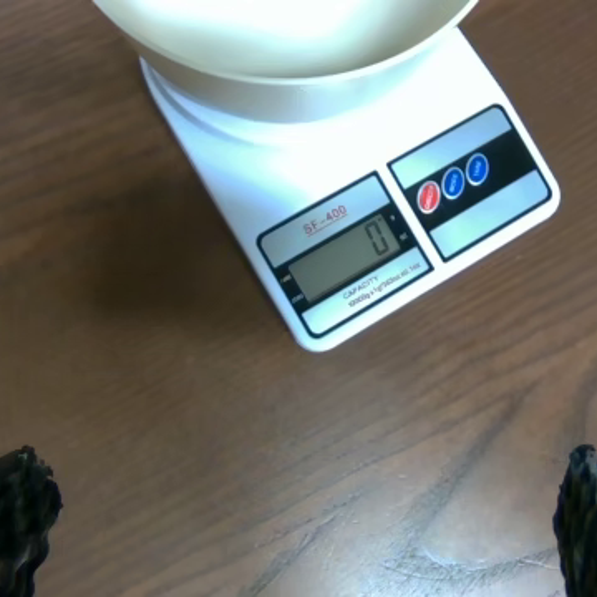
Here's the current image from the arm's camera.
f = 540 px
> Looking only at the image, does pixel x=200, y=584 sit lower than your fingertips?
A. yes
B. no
A. yes
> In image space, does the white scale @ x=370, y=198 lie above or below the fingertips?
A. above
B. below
A. above
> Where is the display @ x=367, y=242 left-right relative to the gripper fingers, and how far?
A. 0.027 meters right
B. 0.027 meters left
A. 0.027 meters right
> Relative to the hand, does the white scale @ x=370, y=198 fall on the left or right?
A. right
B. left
A. right
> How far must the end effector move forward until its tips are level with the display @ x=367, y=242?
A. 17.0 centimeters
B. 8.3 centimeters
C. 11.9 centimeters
A. 17.0 centimeters
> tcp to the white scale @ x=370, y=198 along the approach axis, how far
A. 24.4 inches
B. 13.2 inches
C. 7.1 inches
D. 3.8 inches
C. 7.1 inches
